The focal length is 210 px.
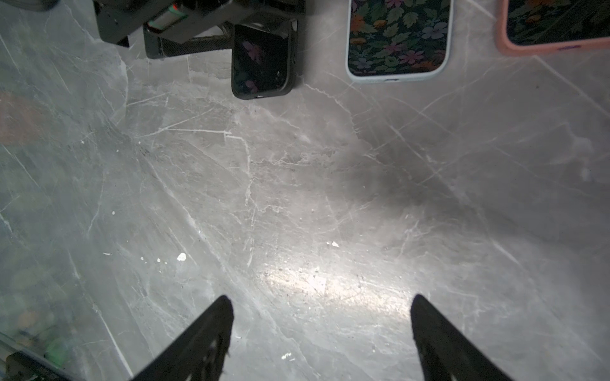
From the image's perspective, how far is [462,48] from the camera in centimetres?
15.4

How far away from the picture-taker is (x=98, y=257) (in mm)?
281

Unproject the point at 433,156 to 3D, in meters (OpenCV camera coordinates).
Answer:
(0.086, -0.020, 0.161)

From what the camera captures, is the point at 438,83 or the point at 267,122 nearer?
the point at 438,83

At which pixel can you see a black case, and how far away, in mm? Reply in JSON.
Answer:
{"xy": [293, 56], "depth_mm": 179}

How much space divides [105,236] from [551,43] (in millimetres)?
467

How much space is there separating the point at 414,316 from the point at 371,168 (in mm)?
106

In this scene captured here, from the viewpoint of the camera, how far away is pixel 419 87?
0.536 ft

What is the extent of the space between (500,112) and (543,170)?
4.6 cm

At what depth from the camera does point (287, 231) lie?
0.199 meters

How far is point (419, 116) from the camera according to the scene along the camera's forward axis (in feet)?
0.536

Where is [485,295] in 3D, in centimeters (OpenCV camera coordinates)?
(11.9, 7.4, 15.3)

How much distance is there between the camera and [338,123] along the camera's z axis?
0.598 feet

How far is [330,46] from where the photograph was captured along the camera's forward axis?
183mm

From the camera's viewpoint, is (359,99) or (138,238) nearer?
(359,99)

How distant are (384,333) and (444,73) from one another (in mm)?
195

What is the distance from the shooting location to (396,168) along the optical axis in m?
0.169

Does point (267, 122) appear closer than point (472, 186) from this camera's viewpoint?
No
